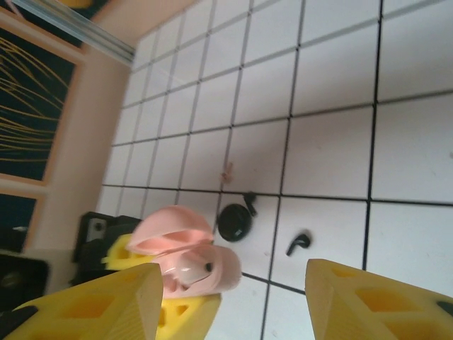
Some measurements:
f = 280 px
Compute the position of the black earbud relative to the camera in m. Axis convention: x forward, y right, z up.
0.298, 0.078, -0.074
